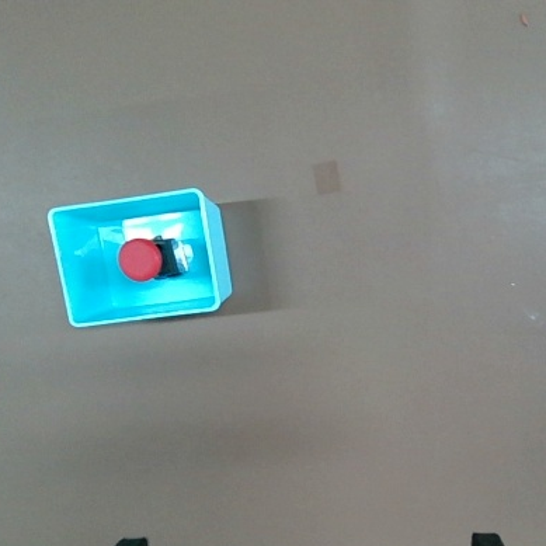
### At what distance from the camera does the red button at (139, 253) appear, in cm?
Its depth is about 48.3 centimeters.

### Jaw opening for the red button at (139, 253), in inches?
1.5 inches or so.

